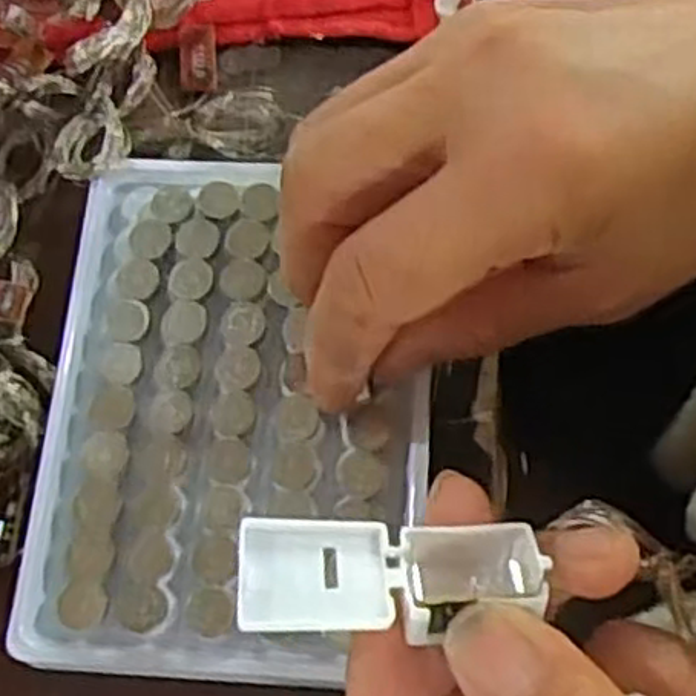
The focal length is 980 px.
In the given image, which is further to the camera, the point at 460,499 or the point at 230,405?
the point at 230,405

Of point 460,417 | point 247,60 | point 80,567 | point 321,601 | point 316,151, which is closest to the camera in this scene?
point 321,601

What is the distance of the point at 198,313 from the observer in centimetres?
25.1

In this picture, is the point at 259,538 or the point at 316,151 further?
the point at 316,151

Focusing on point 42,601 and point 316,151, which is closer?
point 316,151

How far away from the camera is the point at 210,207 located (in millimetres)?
263

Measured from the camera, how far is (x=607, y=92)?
182 mm

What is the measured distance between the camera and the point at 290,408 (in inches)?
9.48

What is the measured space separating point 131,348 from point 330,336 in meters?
0.067

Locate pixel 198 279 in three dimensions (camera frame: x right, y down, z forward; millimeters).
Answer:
(-38, -18, 254)

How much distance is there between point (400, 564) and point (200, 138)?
5.97 inches

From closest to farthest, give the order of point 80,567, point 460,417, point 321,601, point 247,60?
1. point 321,601
2. point 80,567
3. point 460,417
4. point 247,60

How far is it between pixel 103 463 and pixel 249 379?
0.132ft

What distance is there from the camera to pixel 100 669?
231 mm

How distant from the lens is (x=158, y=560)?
0.233 meters

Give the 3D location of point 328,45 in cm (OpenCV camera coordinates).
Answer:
(-0.6, -9.2, 29.6)

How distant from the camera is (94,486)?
9.34 inches

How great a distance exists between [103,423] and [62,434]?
0.015 metres

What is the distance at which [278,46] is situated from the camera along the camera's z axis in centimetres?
29.7

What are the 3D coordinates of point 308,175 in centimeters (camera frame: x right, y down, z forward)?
(-0.8, -3.6, 20.4)

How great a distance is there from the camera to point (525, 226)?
0.184 metres

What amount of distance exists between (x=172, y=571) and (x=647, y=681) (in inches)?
4.31
